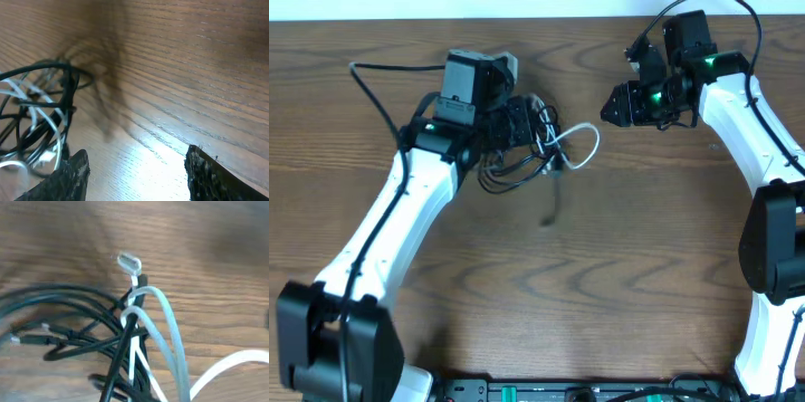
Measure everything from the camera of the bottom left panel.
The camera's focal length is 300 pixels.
Question: I need to know which is nearer the camera, point [221, 261] or point [2, 274]. Answer in a sentence.
Answer: It's point [2, 274].

Question: Depth to point [220, 209], please. In cm, please. Roughly is fine. Tell me briefly.
Answer: Maybe 36 cm.

Question: Determine the distance from point [222, 290] to point [207, 222]. In cm, please. Roughly is fine. Tell me briefly.
Answer: Straight line: 8 cm.

Question: i need the depth for point [196, 300]
In cm, please. Roughly is fine. Tell me briefly.
Answer: 32 cm or so.

Question: If I drew a straight line from point [2, 274] to point [220, 209], how long would it be (cm)? Roughly is fine. Tell me briefly.
Answer: Roughly 25 cm.

Question: I'd like to know the distance between point [196, 300] and point [221, 261]. In cm, please. Roughly is fine. Tell me briefly.
Answer: Roughly 6 cm.

